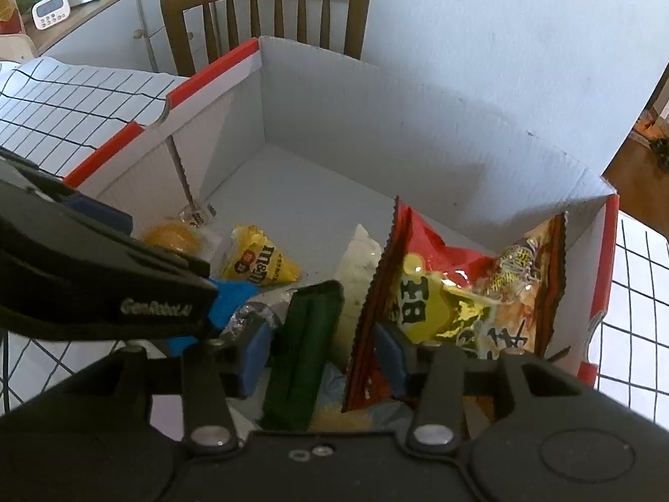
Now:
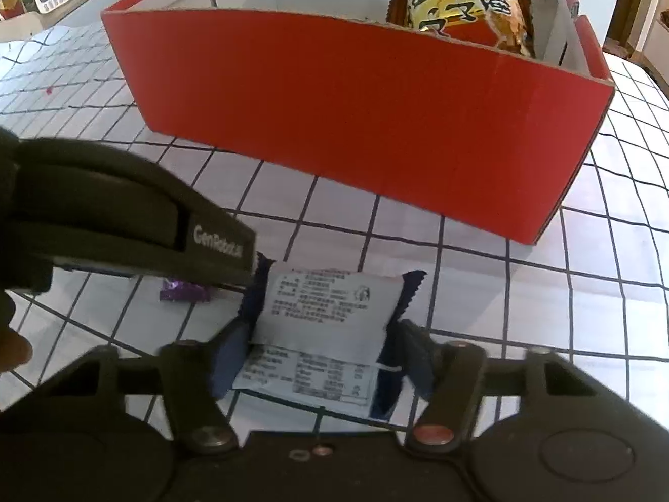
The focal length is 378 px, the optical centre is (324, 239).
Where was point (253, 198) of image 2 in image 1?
hidden
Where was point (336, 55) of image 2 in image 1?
hidden
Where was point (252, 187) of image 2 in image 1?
hidden
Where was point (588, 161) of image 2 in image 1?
hidden
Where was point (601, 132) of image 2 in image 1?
hidden
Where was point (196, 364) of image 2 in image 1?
on the gripper
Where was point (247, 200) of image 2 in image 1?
hidden
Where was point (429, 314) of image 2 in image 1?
out of view
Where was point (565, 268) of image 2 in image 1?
out of view
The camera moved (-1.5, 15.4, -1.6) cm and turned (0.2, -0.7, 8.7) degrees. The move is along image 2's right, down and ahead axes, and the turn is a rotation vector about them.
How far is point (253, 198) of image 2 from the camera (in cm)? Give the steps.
Same point in image 1: hidden, so can't triangulate
Depth ≈ 21.5 cm
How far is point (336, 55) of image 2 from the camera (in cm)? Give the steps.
Same point in image 1: hidden, so can't triangulate
Depth ≈ 13.8 cm
